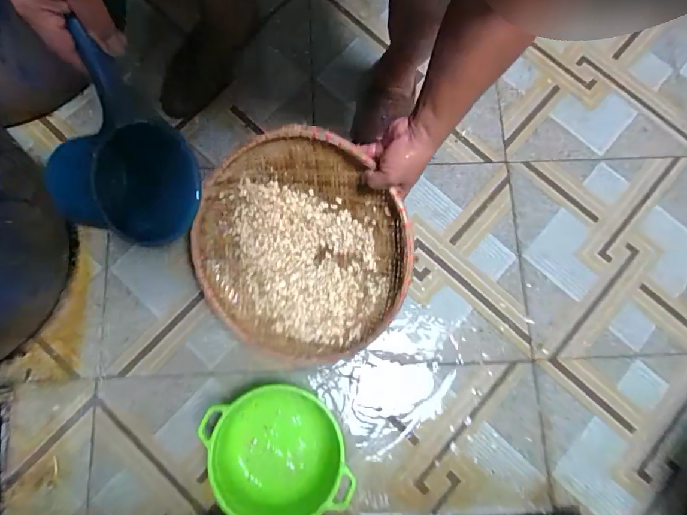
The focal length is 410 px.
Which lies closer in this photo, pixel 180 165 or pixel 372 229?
pixel 180 165

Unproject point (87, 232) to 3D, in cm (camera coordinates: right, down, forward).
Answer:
(-48.5, -4.7, 74.7)

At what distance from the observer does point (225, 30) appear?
0.85 meters

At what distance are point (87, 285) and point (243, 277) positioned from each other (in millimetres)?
309

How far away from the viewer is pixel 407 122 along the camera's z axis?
1.679ft

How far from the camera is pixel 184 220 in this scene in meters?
0.49

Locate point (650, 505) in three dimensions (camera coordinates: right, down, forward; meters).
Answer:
(0.539, 0.437, 0.741)

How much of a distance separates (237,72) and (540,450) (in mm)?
953

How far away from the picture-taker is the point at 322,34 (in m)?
0.90

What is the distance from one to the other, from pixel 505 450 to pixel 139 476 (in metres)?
0.65

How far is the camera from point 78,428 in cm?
69.8

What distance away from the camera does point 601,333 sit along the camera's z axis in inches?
32.21

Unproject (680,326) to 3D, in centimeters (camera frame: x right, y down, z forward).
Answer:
(65.0, 13.3, 81.6)

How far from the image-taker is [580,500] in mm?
730

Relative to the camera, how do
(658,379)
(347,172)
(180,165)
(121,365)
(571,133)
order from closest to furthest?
1. (180,165)
2. (347,172)
3. (121,365)
4. (658,379)
5. (571,133)

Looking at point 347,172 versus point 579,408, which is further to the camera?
point 579,408

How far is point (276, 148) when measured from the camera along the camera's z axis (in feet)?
2.05

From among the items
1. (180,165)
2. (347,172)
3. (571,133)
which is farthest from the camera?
(571,133)

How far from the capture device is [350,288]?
2.160 ft

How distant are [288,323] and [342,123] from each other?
0.45m

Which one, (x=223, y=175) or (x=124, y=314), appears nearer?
(x=223, y=175)

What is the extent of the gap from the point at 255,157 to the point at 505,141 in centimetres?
54.2

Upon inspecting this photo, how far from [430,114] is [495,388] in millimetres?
540
